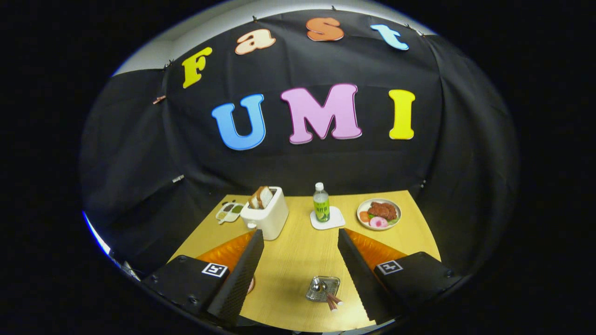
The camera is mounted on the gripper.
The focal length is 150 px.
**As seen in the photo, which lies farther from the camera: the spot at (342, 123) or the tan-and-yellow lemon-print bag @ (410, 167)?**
I can't see the tan-and-yellow lemon-print bag here.

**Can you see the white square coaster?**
Yes

